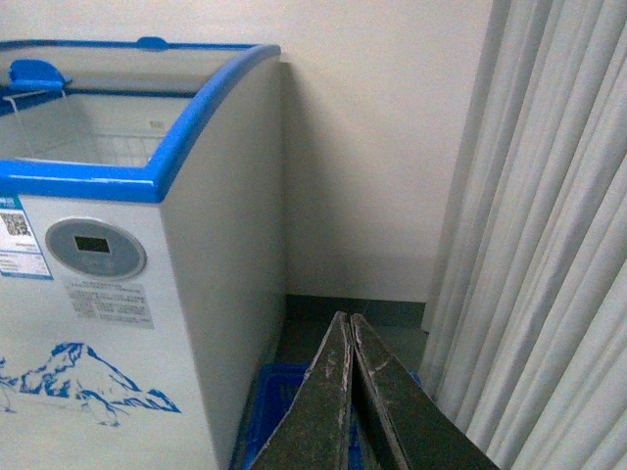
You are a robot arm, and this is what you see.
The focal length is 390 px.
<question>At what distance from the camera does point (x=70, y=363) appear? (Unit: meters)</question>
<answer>I'd estimate 0.508 meters.</answer>
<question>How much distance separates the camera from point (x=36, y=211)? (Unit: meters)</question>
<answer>Somewhere near 0.383 meters.</answer>
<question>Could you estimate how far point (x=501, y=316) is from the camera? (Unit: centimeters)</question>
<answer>Roughly 57.8 centimeters.</answer>
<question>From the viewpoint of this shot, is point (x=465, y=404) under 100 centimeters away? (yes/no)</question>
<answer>Yes</answer>
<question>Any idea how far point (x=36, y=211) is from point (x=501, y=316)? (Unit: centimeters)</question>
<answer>Estimated: 60.4 centimeters.</answer>
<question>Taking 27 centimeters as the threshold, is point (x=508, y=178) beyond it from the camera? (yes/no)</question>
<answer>Yes</answer>
